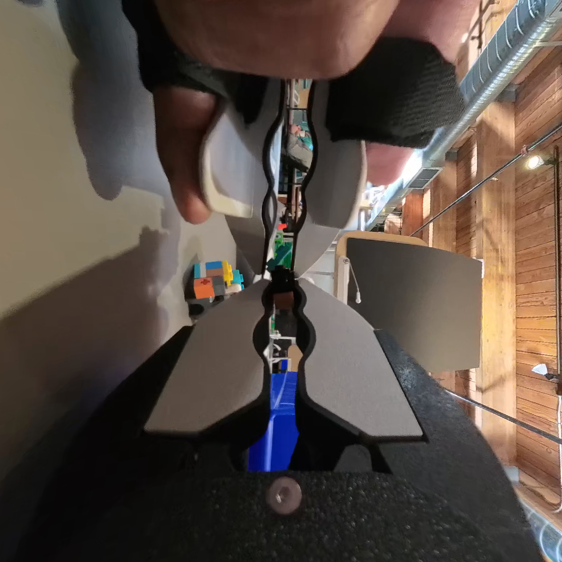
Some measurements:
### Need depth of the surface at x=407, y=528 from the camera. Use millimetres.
43 millimetres

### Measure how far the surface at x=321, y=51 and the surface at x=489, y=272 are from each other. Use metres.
4.03 metres

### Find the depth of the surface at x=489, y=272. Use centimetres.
326 centimetres

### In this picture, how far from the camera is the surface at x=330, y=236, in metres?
0.13 metres

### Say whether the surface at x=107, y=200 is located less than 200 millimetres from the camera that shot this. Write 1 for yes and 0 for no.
1

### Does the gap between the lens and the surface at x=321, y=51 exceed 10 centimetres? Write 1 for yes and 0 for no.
0

